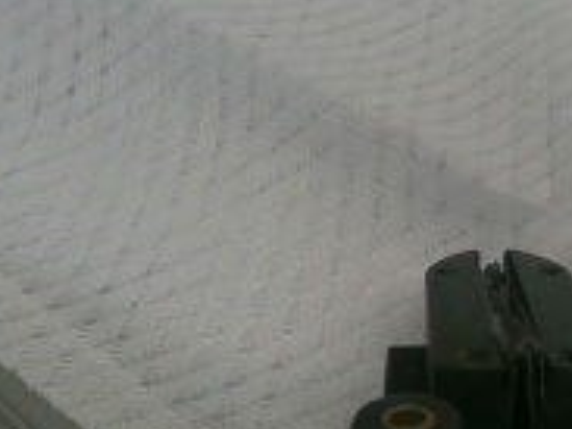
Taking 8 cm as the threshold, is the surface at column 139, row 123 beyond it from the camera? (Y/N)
Y
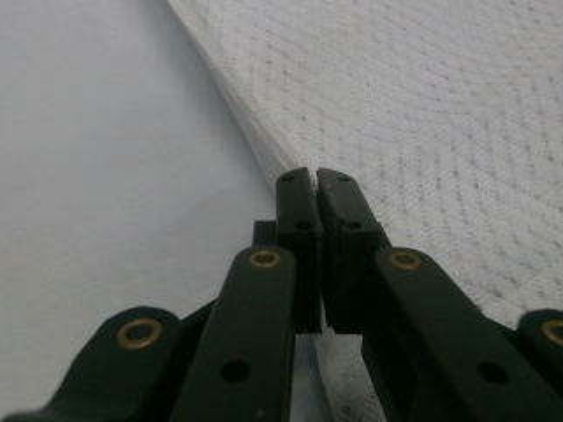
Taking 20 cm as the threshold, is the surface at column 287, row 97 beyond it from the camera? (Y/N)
N
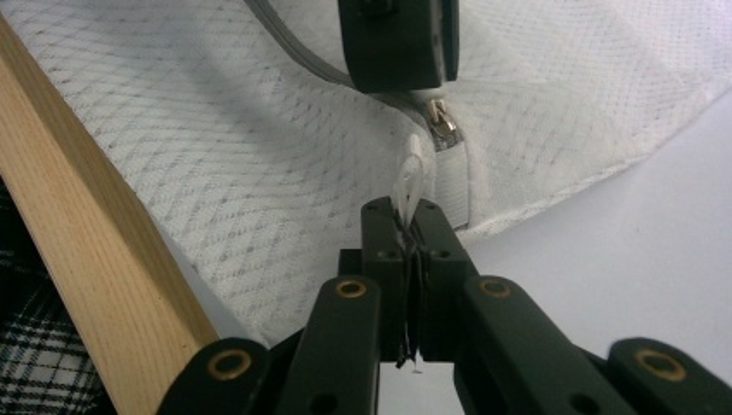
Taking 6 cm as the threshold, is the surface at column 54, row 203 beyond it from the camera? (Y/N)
Y
